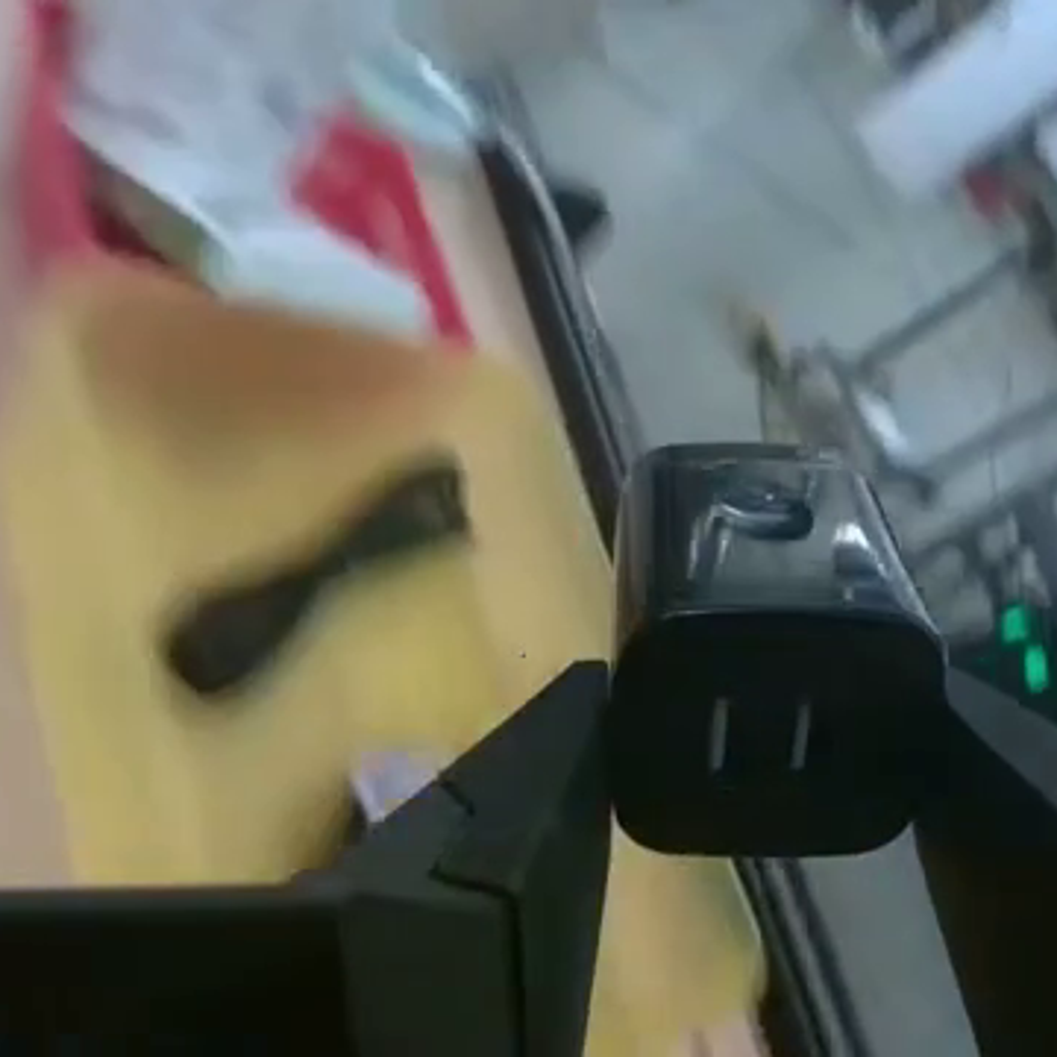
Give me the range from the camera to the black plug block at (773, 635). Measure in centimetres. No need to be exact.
About 9 cm.
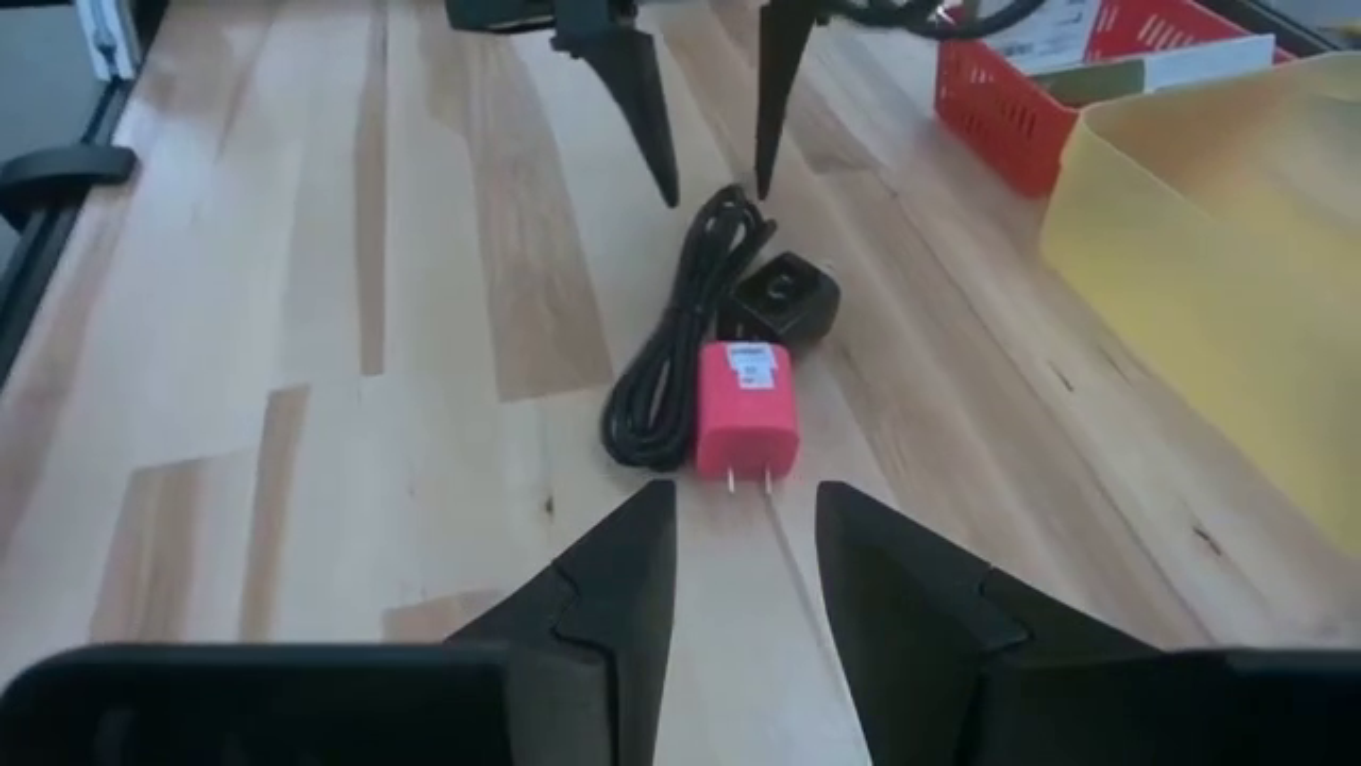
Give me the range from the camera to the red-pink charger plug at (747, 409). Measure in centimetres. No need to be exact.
About 23 cm.
